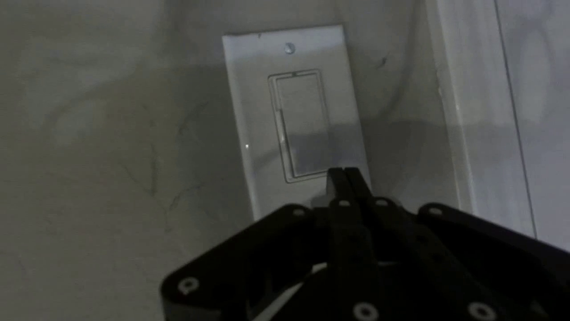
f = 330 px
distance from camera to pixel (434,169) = 9.1 inches.
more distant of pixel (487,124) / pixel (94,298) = Pixel (487,124).
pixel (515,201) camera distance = 9.8 inches.
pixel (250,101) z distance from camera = 7.9 inches.
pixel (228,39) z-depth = 7.8 inches.
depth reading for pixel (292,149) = 8.1 inches.
